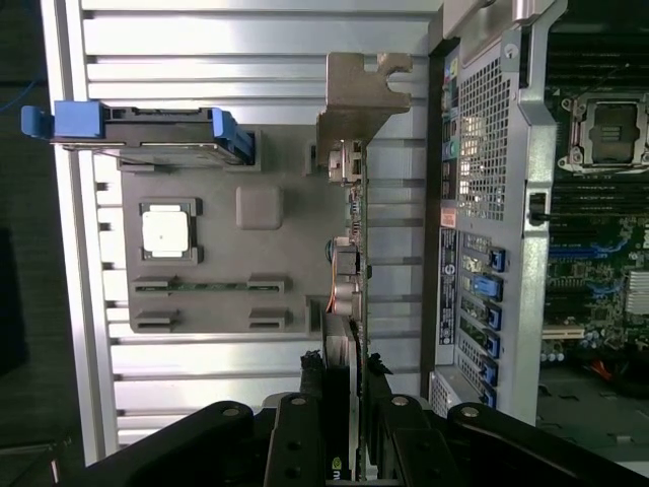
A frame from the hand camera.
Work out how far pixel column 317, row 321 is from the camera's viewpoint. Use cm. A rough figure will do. 39 cm or so.
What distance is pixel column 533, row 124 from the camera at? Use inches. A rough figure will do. That's 9 in.
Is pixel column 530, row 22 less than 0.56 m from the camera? yes
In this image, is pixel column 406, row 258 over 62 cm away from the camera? no
